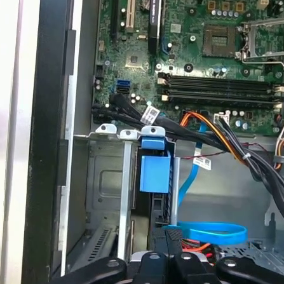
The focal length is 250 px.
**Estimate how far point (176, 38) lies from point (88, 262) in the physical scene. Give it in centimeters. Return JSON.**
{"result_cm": 27.9}

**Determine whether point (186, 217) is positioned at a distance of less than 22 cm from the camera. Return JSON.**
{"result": false}

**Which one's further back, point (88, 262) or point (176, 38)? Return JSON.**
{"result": "point (176, 38)"}

